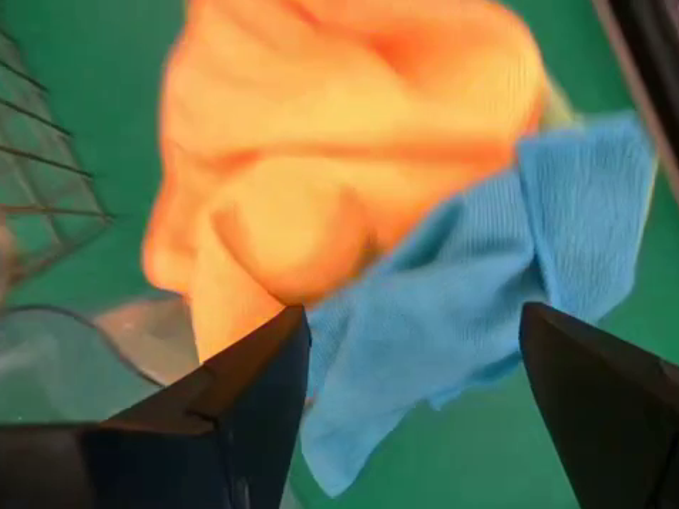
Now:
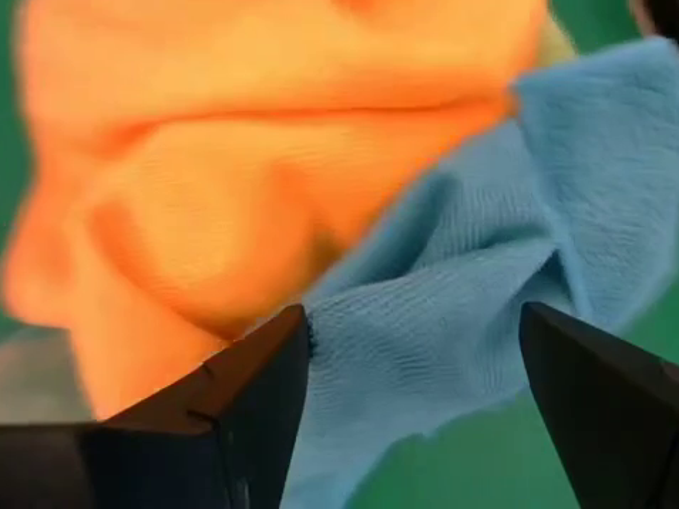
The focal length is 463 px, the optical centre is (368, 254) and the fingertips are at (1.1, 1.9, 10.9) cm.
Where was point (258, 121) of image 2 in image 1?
[331, 157]
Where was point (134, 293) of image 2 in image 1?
[241, 274]
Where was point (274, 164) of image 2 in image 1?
[341, 188]
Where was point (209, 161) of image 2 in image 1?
[297, 183]
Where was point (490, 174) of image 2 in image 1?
[492, 205]
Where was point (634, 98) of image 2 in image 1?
[604, 161]
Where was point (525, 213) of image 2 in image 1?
[515, 234]
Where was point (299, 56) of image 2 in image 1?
[365, 114]
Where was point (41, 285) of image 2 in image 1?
[173, 261]
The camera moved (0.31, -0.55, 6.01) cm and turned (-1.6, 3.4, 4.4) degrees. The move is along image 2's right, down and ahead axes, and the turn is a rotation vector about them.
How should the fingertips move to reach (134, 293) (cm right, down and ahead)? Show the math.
Same point in image 1: (241, 274)
Lens distortion: small
With the camera's turn undone = (241, 274) rotated by (1.6, -3.4, -4.4) degrees = (213, 272)
Disparity in x = 213 − 134 = 79 px
Pixels from centre = 213 − 368 = -155 px
Depth = (focal length × move right − pixels from centre × move ahead) / disparity = (463 × 0.31 − (-155) × 6.01) / 79 = (143.53 − (-931.55)) / 79 = 1075.08 / 79 = 13.6 cm
Right of the camera = (x − centre x) × depth / focal length = (134 − 368) × 13.6 / 463 = -6.9 cm
Down from the camera = (y − centre y) × depth / focal length = (293 − 254) × 13.6 / 463 = 1.1 cm
Offset = (right, down, depth) − fingertips = (-6.9, 1.1, 13.6) − (1.1, 1.9, 10.9) = (-8.0, -0.8, 2.7) cm
Between the fingers? no
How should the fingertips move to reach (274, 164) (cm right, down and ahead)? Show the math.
Same point in image 1: (341, 188)
Lens distortion: small
With the camera's turn undone = (341, 188) rotated by (1.6, -3.4, -4.4) degrees = (308, 178)
Disparity in x = 308 − 274 = 34 px
Pixels from centre = 308 − 368 = -60 px
Depth = (focal length × move right − pixels from centre × move ahead) / disparity = (463 × 0.31 − (-60) × 6.01) / 34 = (143.53 − (-360.6)) / 34 = 504.13 / 34 = 14.8 cm
Right of the camera = (x − centre x) × depth / focal length = (274 − 368) × 14.8 / 463 = -3.0 cm
Down from the camera = (y − centre y) × depth / focal length = (164 − 254) × 14.8 / 463 = -2.9 cm
Offset = (right, down, depth) − fingertips = (-3.0, -2.9, 14.8) − (1.1, 1.9, 10.9) = (-4.1, -4.8, 3.9) cm
Between the fingers? no
